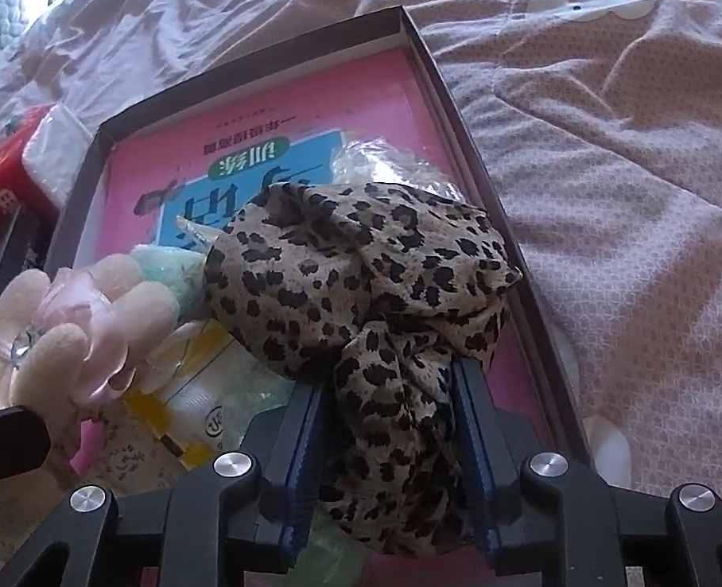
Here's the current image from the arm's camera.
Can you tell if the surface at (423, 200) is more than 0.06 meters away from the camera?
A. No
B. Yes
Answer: B. Yes
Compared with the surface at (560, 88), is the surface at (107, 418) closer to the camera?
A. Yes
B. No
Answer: A. Yes
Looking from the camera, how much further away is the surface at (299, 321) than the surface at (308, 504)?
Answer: 0.027 meters
